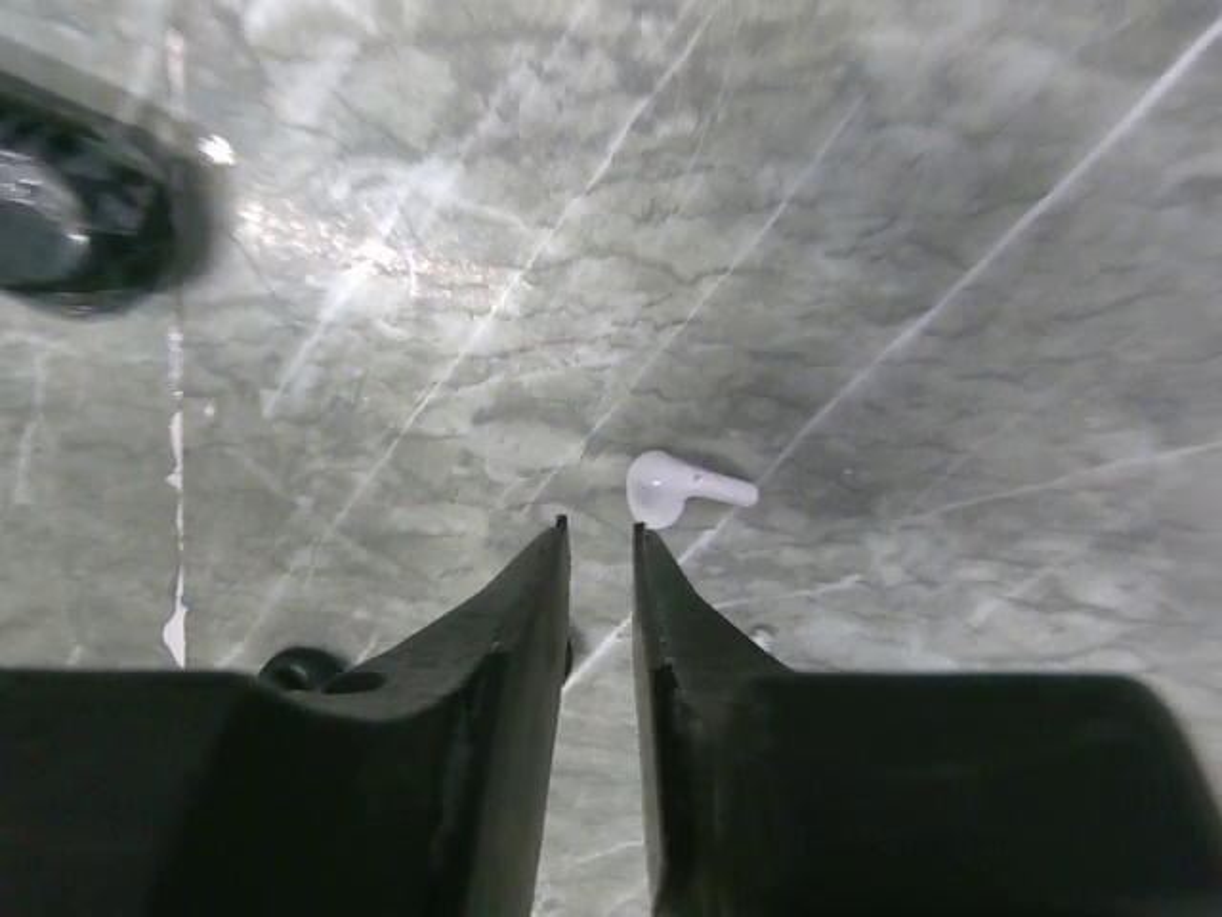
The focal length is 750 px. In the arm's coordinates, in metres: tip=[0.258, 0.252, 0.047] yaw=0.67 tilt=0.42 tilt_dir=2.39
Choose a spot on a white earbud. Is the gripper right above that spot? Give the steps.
White earbud: at (663, 482)
Going straight down, the gripper lands at: (615, 460)
Offset right in the picture: about 0.011 m
Offset up in the picture: about -0.007 m
Picture right, in the arm's axes = (cos(yaw), sin(yaw)) = (cos(0.67), sin(0.67)) = (0.784, 0.621)
Picture up, in the arm's axes = (-sin(yaw), cos(yaw)) = (-0.621, 0.784)
Move = offset right * picture right + offset up * picture up = 0.011 * (0.784, 0.621) + (-0.007) * (-0.621, 0.784) = (0.013, 0.001) m
Goal = tip + move = (0.258, 0.252) + (0.013, 0.001) = (0.271, 0.253) m
Length of the move = sqrt(0.013^2 + 0.001^2) = 0.013 m
Lined up (within 0.02 m)? 0.013 < 0.02, so yes
